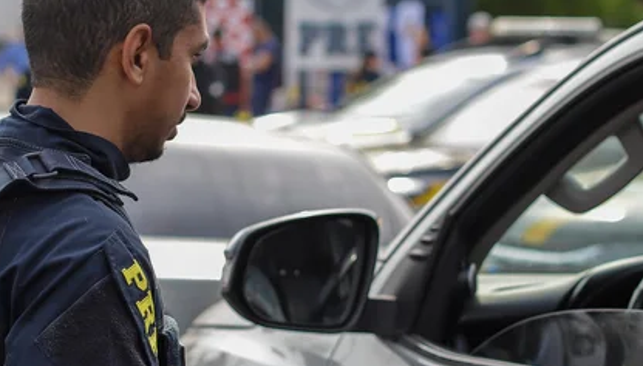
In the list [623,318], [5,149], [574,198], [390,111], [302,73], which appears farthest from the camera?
[302,73]

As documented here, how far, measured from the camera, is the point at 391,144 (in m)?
12.9

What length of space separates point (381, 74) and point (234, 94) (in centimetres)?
199

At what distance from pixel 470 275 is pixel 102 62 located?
1115 mm

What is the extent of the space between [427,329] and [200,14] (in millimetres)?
887

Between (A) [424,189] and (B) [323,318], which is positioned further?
(A) [424,189]

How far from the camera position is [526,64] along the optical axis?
14494mm

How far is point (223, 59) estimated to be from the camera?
2447cm

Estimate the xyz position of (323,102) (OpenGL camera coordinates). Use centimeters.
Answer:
(3, 106, -2489)

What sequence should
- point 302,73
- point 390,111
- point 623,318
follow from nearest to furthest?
point 623,318 < point 390,111 < point 302,73

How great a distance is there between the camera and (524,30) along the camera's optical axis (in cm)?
2123

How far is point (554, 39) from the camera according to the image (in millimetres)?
17164

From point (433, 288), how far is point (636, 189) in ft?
5.20

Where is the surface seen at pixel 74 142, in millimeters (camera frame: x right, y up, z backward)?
(-301, 49, -2273)

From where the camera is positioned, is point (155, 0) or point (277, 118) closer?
point (155, 0)

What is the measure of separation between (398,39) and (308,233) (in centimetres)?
2381

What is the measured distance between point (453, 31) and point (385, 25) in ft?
5.44

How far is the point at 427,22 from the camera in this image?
28352 millimetres

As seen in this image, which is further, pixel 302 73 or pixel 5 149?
pixel 302 73

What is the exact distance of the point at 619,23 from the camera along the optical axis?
115ft

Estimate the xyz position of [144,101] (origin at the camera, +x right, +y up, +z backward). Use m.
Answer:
(-0.22, 0.10, -2.30)

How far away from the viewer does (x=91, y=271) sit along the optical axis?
2.11 m

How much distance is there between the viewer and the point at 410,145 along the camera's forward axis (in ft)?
42.2
